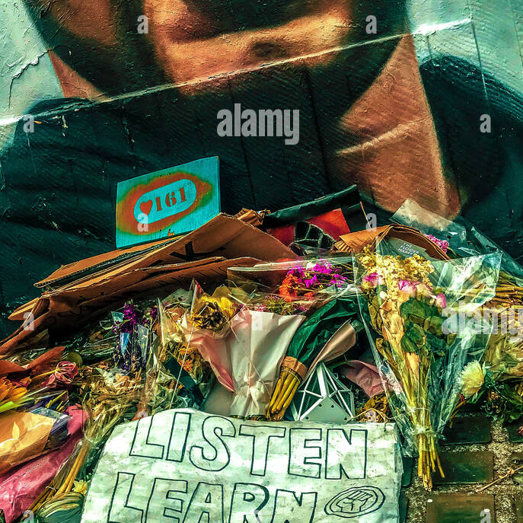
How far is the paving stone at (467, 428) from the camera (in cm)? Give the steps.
Edge pixels: (443, 430), (490, 428)
True size ≈ 20.9 cm
Size in the image = sqrt((490 - 443)^2 + (430 - 428)^2) = 47 px
Focal length ≈ 790 px
Depth = focal length * true size / size in the image = 790 * 20.9 / 47 = 351.3 cm
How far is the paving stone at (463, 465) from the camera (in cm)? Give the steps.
Edge pixels: (433, 478), (493, 476)
True size ≈ 24.9 cm
Size in the image = sqrt((493 - 433)^2 + (478 - 476)^2) = 60 px
Depth = focal length * true size / size in the image = 790 * 24.9 / 60 = 327.9 cm
